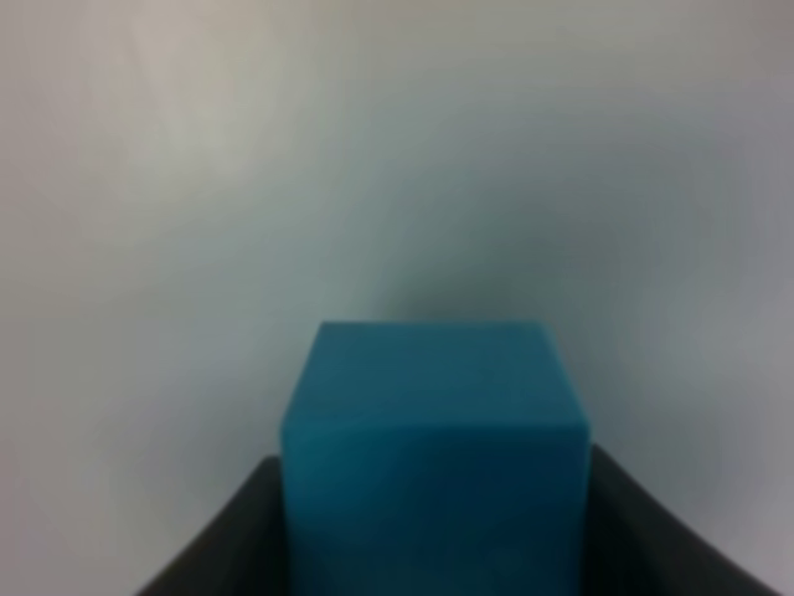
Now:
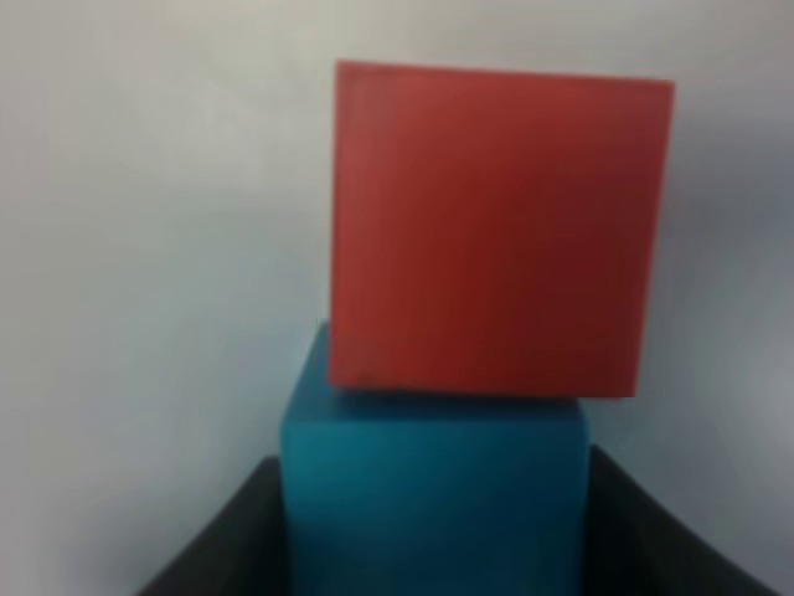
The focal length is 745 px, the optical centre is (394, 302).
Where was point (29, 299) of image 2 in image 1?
out of view
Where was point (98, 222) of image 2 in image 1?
out of view
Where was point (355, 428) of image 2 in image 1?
moved
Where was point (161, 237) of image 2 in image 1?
out of view
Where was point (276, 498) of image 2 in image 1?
on the gripper
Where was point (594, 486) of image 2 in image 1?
on the gripper
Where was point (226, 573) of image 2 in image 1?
on the gripper
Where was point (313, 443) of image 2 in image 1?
moved
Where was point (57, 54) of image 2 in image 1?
out of view
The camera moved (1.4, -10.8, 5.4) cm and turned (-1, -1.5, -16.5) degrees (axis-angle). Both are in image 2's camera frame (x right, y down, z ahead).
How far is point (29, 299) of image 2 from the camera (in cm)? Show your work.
Match in image 1: out of view, so can't triangulate
Depth by eye ≈ 13.4 cm
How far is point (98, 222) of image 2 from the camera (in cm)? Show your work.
Match in image 1: out of view, so can't triangulate
Depth by eye ≈ 13.2 cm
